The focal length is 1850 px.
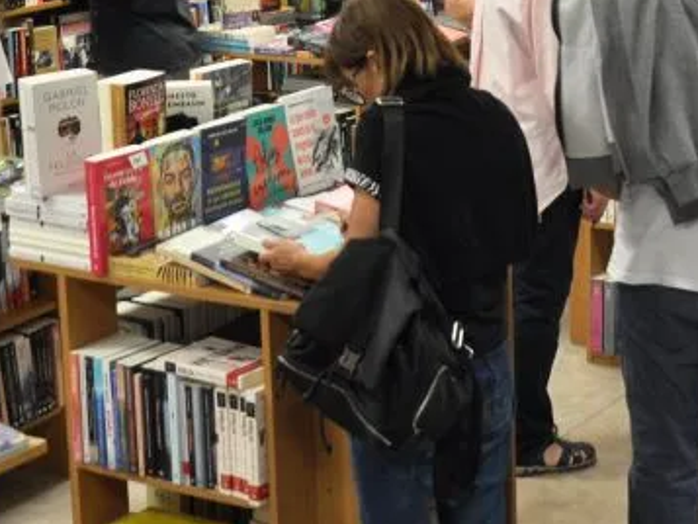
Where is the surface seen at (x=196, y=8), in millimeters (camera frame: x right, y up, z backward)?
(-609, 1019, -7536)

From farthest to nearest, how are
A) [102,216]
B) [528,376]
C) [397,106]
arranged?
[528,376], [102,216], [397,106]

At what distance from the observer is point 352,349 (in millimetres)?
3124

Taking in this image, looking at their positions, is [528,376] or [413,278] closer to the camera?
[413,278]

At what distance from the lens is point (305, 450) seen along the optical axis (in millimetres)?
3688

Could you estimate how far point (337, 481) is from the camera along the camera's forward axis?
3701 mm

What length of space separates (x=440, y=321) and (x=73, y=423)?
1028 millimetres

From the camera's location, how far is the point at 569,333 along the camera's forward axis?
6.03 m

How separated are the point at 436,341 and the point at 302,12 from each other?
11.6ft

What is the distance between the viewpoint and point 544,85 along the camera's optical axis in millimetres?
4326

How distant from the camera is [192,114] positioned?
413 cm

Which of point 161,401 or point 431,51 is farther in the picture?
point 161,401

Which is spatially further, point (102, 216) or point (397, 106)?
point (102, 216)

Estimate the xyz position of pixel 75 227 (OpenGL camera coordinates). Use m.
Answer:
(-0.55, 0.07, -3.85)

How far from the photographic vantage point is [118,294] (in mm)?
4239

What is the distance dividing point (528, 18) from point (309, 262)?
110 cm

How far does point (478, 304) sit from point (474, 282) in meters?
0.05

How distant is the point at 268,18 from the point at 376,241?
346cm

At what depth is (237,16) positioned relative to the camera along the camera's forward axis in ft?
20.8

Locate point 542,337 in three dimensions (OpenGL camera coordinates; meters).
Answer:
(0.49, -0.19, -4.65)

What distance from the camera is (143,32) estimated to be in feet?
18.7

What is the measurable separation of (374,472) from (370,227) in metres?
0.43

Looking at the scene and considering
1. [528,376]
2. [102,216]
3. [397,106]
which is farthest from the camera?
[528,376]
